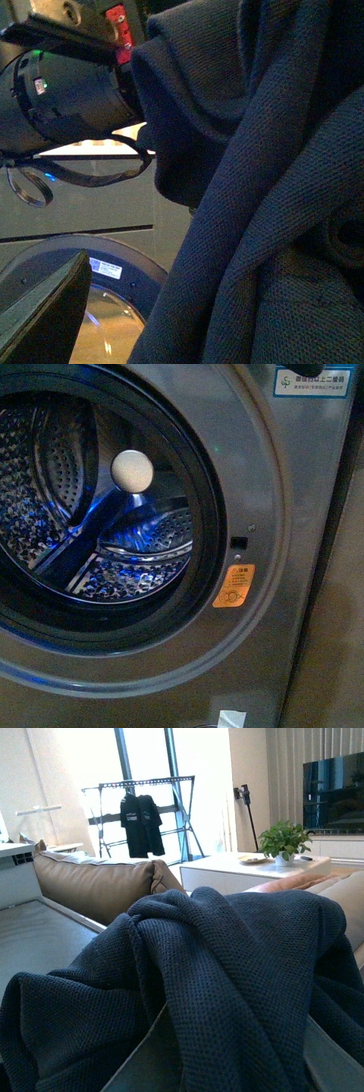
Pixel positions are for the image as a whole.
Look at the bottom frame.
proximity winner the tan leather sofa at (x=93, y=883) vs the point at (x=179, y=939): The point at (x=179, y=939).
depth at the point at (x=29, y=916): 56.2 cm.
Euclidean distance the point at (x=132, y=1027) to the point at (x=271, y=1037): 4.1 cm.
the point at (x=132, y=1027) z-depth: 8.6 cm.
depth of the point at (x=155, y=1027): 6.7 cm.
